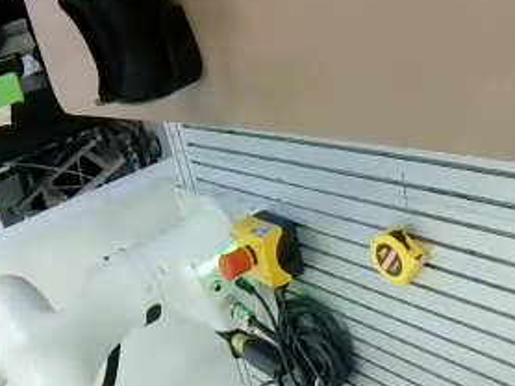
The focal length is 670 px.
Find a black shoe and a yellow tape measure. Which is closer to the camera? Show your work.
Black shoe: pixel (136, 30), depth ≈ 57.8 cm
Yellow tape measure: pixel (395, 253), depth ≈ 71.4 cm
Comparison: 57.8 < 71.4
Answer: black shoe
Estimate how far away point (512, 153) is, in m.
0.387
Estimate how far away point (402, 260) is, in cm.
70.7
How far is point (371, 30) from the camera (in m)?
0.436
